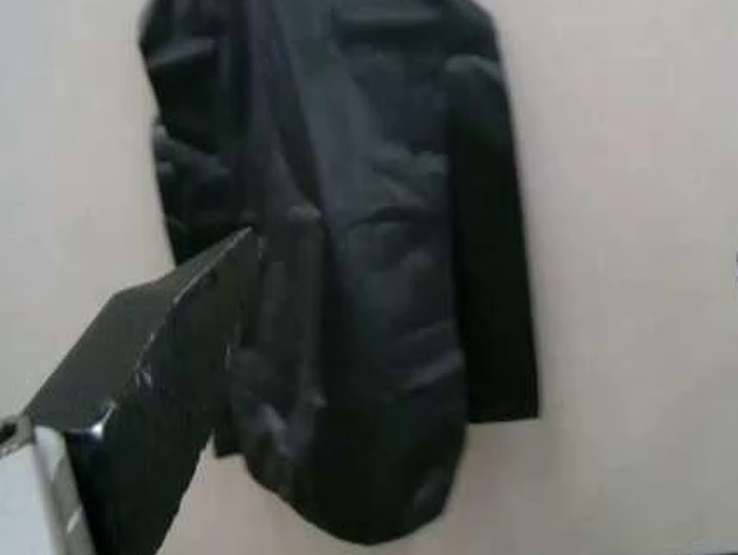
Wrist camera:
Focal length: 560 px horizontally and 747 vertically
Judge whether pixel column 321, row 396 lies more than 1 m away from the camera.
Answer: no
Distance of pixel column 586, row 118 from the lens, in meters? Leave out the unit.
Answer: 0.430
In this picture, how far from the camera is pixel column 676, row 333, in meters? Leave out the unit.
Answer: 0.463
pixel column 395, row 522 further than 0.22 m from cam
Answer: yes
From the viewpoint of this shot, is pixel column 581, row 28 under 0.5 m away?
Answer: yes
